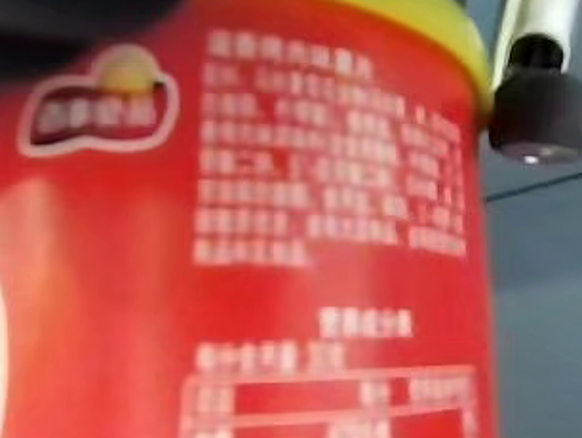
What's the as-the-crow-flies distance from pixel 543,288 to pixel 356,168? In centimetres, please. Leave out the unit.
20.5
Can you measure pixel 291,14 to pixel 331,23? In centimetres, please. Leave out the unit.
0.5
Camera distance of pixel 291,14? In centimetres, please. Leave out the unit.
6.6
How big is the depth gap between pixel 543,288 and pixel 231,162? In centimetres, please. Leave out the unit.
18.0
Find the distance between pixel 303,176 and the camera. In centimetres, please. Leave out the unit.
6.4
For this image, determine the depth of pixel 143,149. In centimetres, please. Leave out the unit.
6.3
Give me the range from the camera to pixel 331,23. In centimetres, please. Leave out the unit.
6.7
